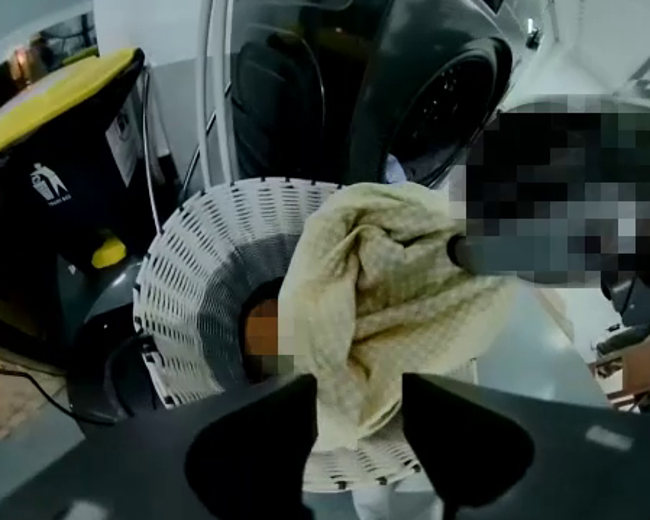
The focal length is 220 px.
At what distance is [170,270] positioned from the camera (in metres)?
0.267

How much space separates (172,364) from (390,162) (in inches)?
22.05

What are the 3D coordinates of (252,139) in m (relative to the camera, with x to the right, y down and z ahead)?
(-0.198, -0.318, 0.543)

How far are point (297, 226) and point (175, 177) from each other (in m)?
0.719

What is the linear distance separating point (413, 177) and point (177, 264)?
56.4cm

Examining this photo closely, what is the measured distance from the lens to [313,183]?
0.331 metres

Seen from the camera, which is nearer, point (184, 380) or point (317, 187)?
point (184, 380)

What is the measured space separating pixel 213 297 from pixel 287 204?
20.5 cm

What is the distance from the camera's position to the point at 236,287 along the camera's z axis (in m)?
0.435

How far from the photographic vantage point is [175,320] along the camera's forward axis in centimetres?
26.1

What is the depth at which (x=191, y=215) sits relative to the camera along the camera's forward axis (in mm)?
294

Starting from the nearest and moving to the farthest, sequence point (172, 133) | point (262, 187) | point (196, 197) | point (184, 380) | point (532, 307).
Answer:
point (184, 380), point (196, 197), point (262, 187), point (172, 133), point (532, 307)

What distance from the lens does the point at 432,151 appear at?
0.540m

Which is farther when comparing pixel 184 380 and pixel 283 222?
pixel 283 222

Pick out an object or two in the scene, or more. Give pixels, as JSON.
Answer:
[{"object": "cloth", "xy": [387, 286]}]

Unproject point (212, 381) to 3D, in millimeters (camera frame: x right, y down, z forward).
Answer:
(-164, 168, 274)

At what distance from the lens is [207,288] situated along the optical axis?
352 mm

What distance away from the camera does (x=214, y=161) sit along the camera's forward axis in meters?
0.678
